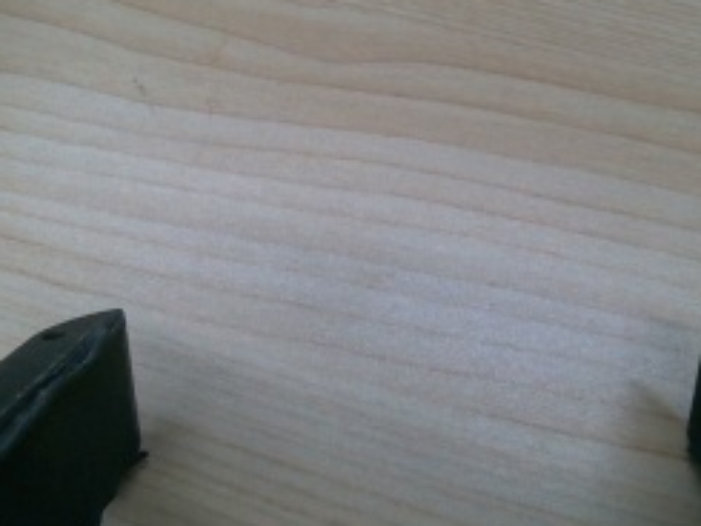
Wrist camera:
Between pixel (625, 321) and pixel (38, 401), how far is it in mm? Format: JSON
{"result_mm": 91}
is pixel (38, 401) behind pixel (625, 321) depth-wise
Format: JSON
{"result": false}
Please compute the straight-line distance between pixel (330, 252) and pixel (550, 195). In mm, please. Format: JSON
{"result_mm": 44}
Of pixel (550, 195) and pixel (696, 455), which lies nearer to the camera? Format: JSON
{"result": "pixel (696, 455)"}
